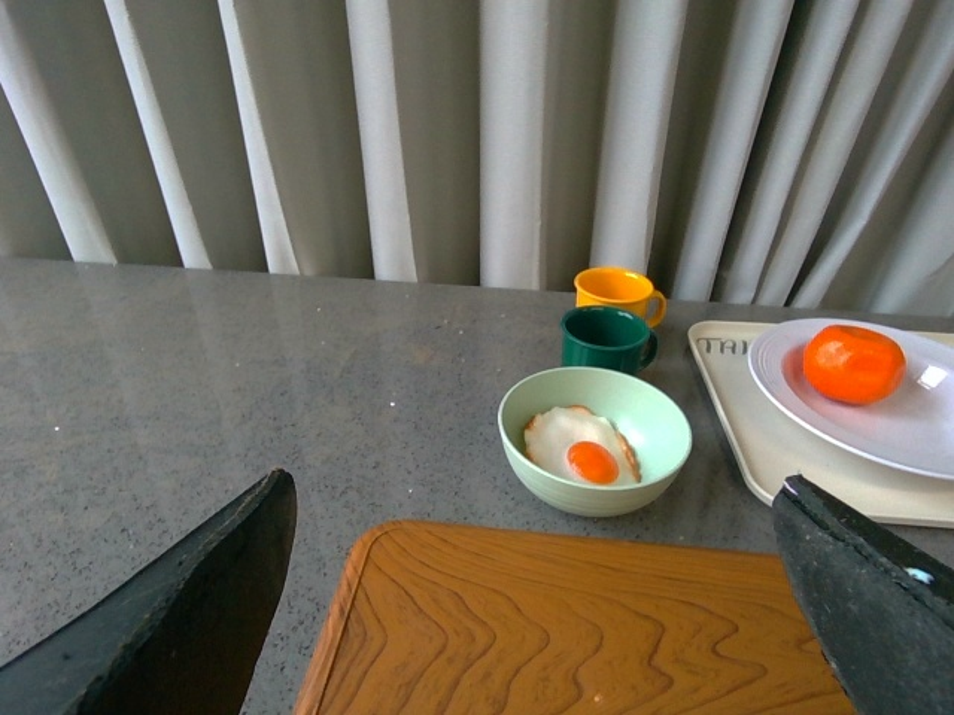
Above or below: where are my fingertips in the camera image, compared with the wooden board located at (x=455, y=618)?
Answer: In the camera image, the fingertips are above the wooden board located at (x=455, y=618).
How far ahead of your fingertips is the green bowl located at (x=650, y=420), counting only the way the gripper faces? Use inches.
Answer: The green bowl located at (x=650, y=420) is 11.0in ahead.
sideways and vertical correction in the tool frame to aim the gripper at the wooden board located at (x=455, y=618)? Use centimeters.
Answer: Move 2.0cm left and 21.0cm down.
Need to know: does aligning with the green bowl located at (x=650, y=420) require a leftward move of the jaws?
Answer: No.
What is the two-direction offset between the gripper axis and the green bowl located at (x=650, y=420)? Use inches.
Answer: Shift 4.7in right and 7.2in down.
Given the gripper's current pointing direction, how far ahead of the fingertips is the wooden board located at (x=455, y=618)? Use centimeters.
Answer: About 13.2cm along the axis.
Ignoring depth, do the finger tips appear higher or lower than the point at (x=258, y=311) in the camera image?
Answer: The finger tips are lower in the camera image.
